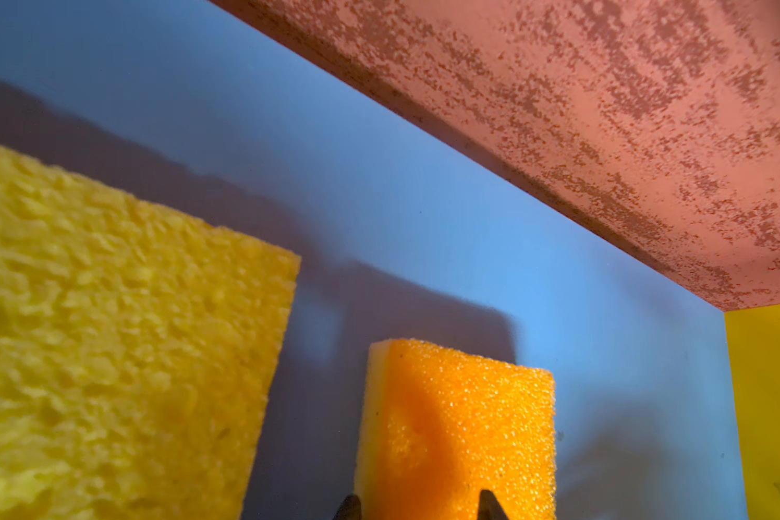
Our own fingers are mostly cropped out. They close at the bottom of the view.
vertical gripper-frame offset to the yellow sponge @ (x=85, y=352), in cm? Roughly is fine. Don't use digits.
five centimetres up
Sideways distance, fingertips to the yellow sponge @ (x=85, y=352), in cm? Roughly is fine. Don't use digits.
six centimetres to the left
